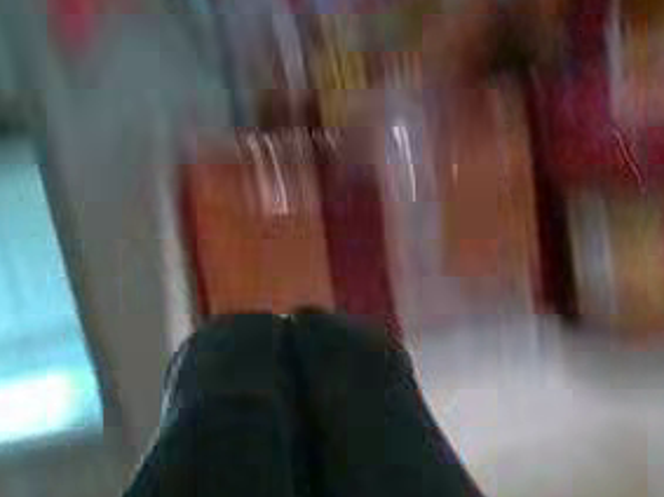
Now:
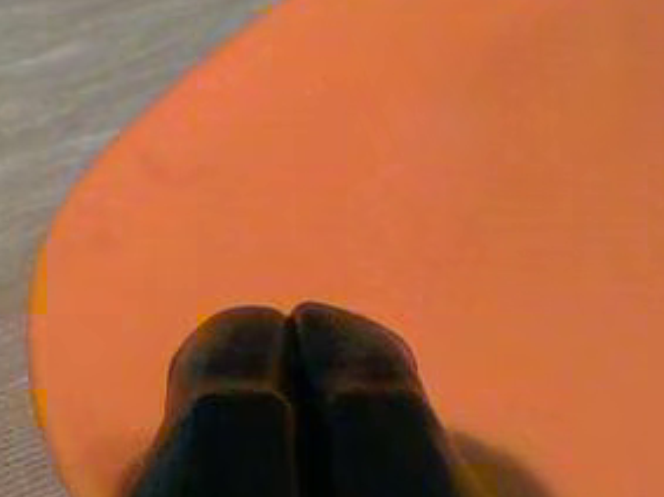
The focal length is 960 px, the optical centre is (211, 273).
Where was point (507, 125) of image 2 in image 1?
out of view
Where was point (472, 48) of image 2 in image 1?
out of view
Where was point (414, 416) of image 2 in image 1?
on the gripper
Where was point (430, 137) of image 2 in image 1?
out of view
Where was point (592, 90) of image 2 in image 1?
out of view
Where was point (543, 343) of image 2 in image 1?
out of view
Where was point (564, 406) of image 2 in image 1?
out of view
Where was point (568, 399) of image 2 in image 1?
out of view
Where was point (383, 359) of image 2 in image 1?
on the gripper
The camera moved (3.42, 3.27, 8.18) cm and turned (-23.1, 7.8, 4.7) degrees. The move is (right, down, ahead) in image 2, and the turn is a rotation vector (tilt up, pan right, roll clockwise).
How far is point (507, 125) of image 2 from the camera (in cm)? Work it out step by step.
Same point in image 1: out of view, so can't triangulate
Depth by eye ~ 15.4 cm
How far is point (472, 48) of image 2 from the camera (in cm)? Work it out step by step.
Same point in image 1: out of view, so can't triangulate
Depth by eye ~ 16.9 cm
